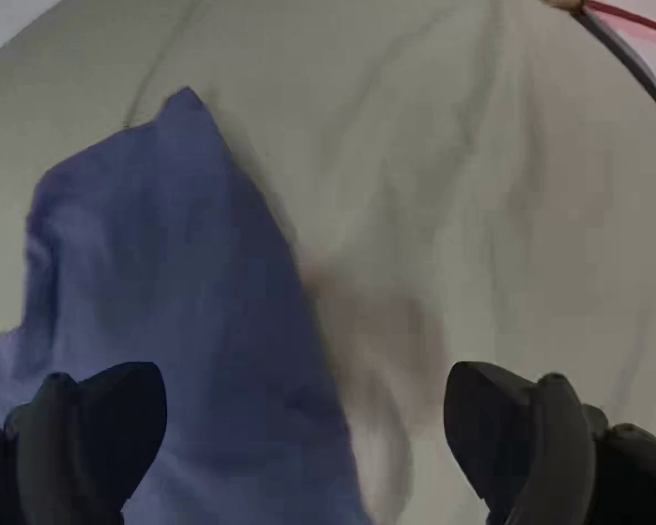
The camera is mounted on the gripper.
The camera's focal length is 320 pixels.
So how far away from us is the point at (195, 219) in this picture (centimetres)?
It's roughly 16.1 centimetres from the lens.
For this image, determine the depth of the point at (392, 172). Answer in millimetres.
It's 150 millimetres away.
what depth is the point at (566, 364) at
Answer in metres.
The point at (566, 364) sits about 0.118 metres away.
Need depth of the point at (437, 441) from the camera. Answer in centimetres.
It's 11.4 centimetres away.
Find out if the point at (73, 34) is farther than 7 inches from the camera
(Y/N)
Y
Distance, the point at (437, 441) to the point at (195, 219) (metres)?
approx 0.160 metres
